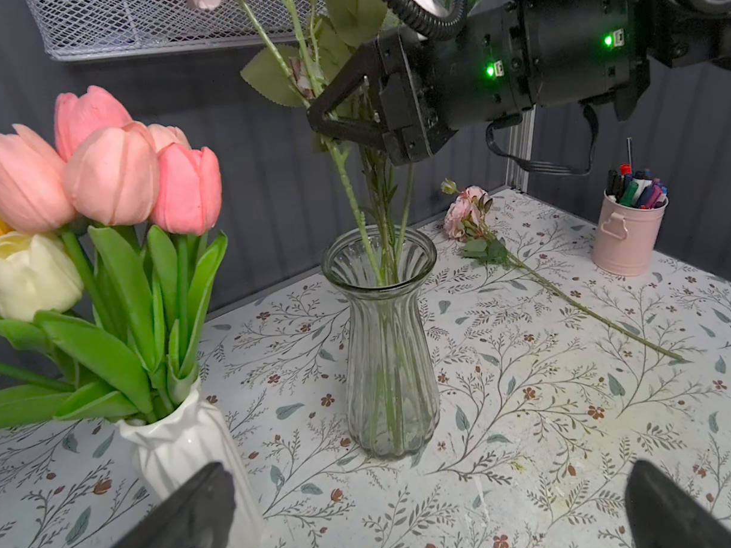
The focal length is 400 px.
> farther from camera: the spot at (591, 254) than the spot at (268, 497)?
yes
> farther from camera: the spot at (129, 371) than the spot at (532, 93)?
yes
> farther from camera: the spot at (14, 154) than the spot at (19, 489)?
no
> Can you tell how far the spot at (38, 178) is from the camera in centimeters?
20.0
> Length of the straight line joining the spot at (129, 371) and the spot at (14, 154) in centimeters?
11.6
